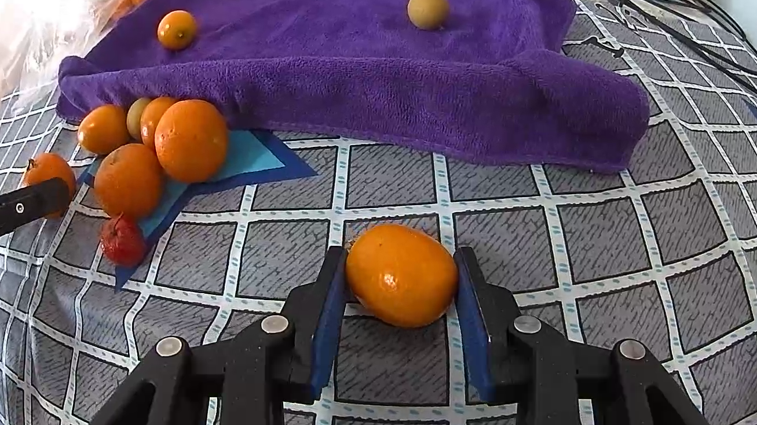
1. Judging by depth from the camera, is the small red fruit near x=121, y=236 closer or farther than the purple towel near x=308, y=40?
Closer.
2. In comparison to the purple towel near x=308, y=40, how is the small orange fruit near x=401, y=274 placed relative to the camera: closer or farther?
Closer.
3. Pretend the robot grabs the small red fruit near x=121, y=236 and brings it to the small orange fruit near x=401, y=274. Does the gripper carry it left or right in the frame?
Right.
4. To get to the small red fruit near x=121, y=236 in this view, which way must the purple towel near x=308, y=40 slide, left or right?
Left.
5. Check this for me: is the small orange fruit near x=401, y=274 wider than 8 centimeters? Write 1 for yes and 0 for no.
0
